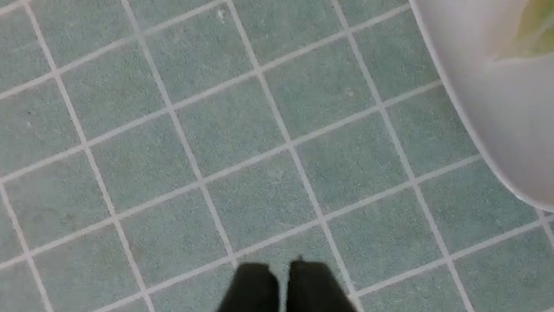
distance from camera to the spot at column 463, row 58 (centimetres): 35.2
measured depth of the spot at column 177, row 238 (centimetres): 36.8
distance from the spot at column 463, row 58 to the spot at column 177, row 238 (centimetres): 16.1
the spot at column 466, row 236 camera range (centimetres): 35.8
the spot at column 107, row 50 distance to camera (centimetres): 36.8
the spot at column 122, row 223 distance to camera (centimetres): 37.0
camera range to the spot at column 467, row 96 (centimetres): 34.7
